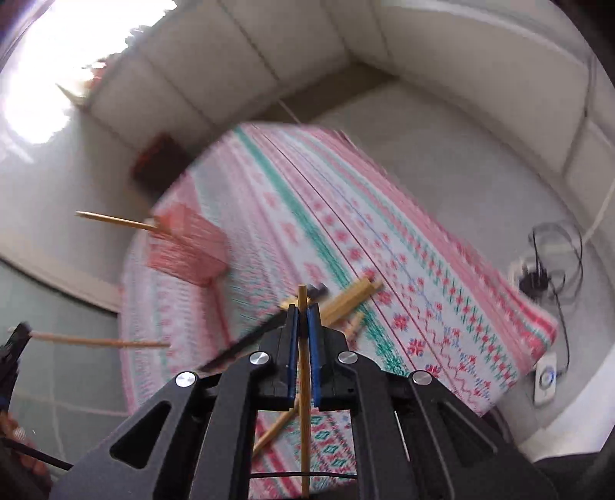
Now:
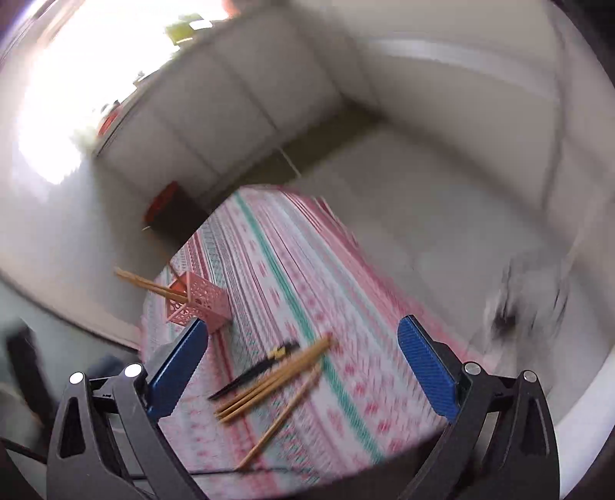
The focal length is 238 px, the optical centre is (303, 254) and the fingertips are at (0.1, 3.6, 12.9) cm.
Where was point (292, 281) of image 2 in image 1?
[313, 213]
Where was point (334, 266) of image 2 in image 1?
[370, 194]
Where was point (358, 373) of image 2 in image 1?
[412, 326]
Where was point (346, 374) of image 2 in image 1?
[395, 328]
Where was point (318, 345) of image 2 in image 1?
[354, 291]
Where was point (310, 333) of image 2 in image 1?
[343, 275]
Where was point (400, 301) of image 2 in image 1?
[454, 239]
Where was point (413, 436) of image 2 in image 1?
[482, 402]
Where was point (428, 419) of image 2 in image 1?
[499, 380]
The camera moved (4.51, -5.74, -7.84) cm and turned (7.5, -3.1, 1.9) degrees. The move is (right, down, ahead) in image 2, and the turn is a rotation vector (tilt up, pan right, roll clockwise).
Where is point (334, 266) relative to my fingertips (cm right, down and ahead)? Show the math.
In image 1: (370, 194)
Lens distortion: small
Without the rotation = (370, 194) rotated by (-7.5, 3.1, -1.9) degrees = (381, 223)
Parallax in x = 381 - 334 = 47 px
Pixels from centre = 381 - 303 = 78 px
Depth = (focal length * move right - pixels from centre * move ahead) / parallax = (238 * 4.51 - 78 * (-7.84)) / 47 = (1073.38 - (-611.52)) / 47 = 1684.9 / 47 = 35.8 cm
Right of the camera ≈ 4.8 cm
Down from the camera ≈ 1.8 cm
From the fingertips = (right, down, depth) - fingertips = (4.8, 1.8, 35.8) - (0.1, 3.6, 12.9) = (4.7, -1.8, 22.9) cm
Between the fingers? no
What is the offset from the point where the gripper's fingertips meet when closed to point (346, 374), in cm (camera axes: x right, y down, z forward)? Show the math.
In image 1: (395, 328)
Lens distortion: large, but it has little effect on this depth
Without the rotation = (395, 328) rotated by (-7.5, 3.1, -1.9) degrees = (419, 362)
Parallax in x = 419 - 346 = 73 px
Pixels from centre = 419 - 303 = 116 px
Depth = (focal length * move right - pixels from centre * move ahead) / parallax = (238 * 4.51 - 116 * (-7.84)) / 73 = (1073.38 - (-909.44)) / 73 = 1982.82 / 73 = 27.2 cm
Right of the camera ≈ 5.4 cm
Down from the camera ≈ 15.4 cm
From the fingertips = (right, down, depth) - fingertips = (5.4, 15.4, 27.2) - (0.1, 3.6, 12.9) = (5.3, 11.8, 14.3) cm
Between the fingers? no
